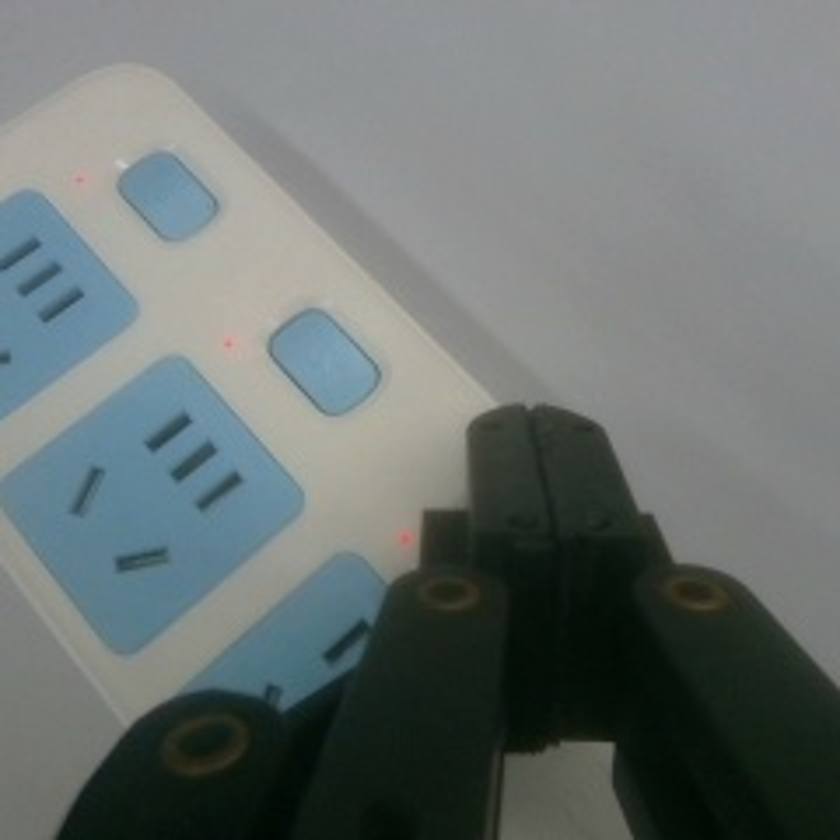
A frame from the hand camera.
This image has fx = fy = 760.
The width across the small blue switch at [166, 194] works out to 1.2 centimeters.
